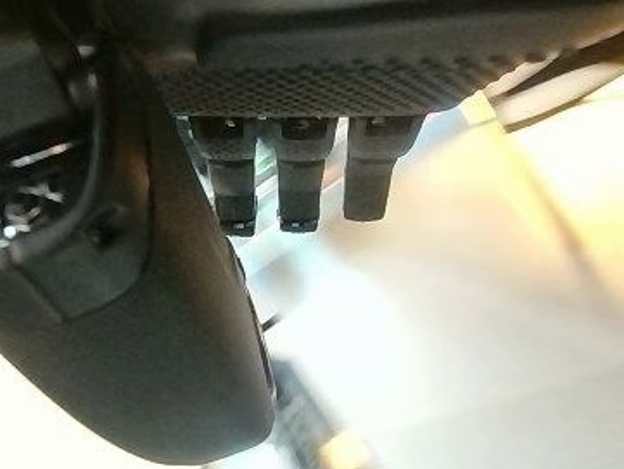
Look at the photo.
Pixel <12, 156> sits 5.4 cm from the camera.
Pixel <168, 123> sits 6.4 cm from the camera.
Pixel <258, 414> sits 9.3 cm from the camera.
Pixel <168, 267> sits 6.2 cm from the camera.
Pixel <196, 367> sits 7.3 cm from the camera.
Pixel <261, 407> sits 9.4 cm from the camera.
